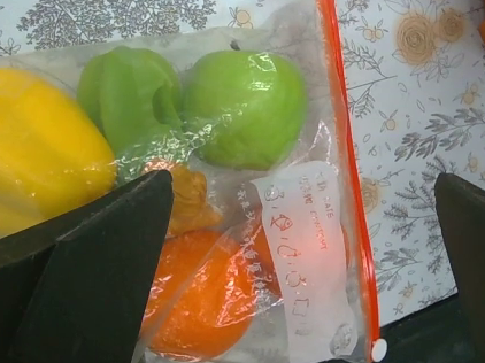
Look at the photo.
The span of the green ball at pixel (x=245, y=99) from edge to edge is 0.072 m.
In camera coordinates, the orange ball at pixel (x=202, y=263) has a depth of 0.247 m.
